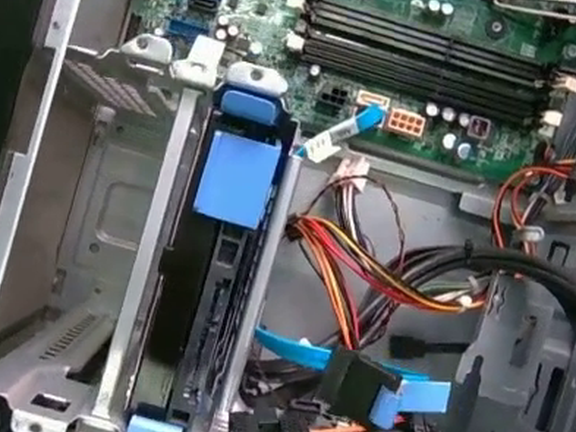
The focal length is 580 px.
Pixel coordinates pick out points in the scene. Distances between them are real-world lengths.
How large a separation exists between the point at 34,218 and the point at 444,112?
216mm

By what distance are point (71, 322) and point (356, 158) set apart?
0.175 m

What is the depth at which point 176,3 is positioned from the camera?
0.310 m

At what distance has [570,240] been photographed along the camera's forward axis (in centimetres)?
30.2

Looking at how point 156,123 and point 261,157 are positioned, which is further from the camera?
point 156,123

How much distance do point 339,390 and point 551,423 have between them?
0.229m

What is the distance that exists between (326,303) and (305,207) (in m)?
0.058

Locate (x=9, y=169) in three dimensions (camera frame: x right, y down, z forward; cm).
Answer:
(-8.1, -1.4, 16.1)

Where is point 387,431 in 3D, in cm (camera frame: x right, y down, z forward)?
(2.9, 6.3, 17.4)

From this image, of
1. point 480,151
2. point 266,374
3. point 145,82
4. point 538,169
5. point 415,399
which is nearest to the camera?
point 415,399

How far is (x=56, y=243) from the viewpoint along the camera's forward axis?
0.990ft

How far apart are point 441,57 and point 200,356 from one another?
0.219m

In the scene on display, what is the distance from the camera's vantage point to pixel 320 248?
0.281 metres

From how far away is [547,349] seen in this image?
0.345 metres

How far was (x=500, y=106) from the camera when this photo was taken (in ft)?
1.070

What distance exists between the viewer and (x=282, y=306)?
0.337 m

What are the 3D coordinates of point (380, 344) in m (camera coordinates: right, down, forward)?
(0.053, 0.076, 0.346)

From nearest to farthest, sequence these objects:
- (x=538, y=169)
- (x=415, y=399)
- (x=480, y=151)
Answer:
1. (x=415, y=399)
2. (x=538, y=169)
3. (x=480, y=151)

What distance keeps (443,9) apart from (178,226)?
0.215 metres

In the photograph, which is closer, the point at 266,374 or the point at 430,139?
the point at 266,374

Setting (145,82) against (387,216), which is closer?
(145,82)

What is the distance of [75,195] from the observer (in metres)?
0.321

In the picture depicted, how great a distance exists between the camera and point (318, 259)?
279mm
